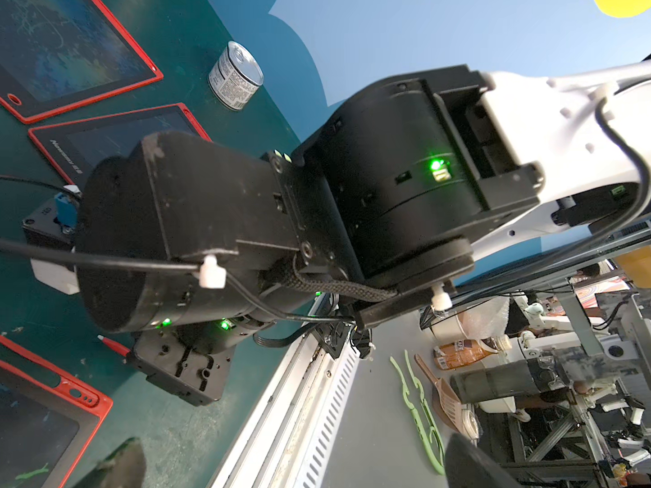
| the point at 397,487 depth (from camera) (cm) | 45.9 |
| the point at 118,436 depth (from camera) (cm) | 21.5 |
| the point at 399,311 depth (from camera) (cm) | 15.3 |
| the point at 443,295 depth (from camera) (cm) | 14.2 |
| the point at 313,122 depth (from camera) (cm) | 70.1 |
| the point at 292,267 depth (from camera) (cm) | 11.8 |
